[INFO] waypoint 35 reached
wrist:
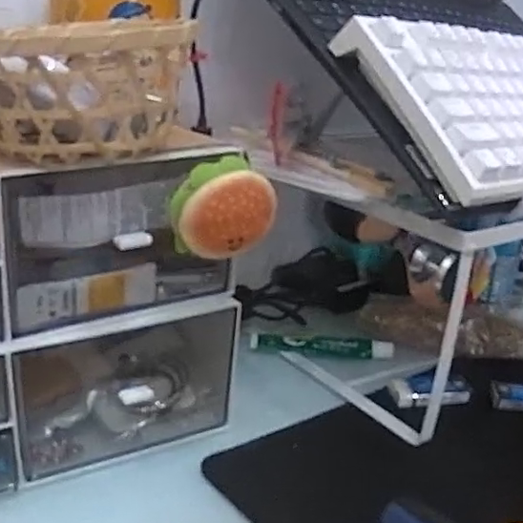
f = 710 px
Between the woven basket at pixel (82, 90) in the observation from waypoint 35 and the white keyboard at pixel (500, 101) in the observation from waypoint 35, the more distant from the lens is the white keyboard.
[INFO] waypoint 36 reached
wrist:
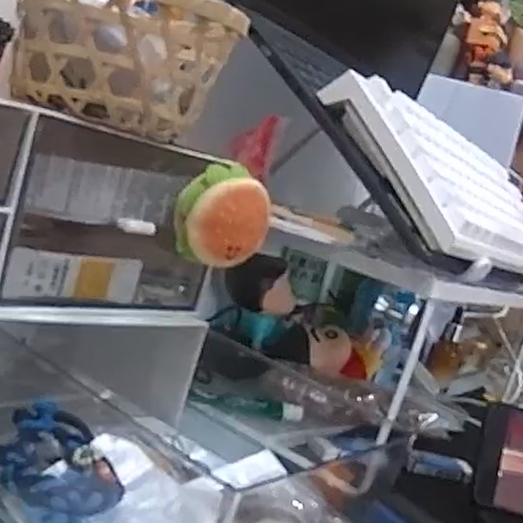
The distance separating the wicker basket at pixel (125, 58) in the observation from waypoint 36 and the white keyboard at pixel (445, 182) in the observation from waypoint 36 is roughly 8.5 inches.
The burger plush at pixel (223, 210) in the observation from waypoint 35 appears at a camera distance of 13.9 inches.
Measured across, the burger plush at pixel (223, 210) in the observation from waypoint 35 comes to 2.2 inches.
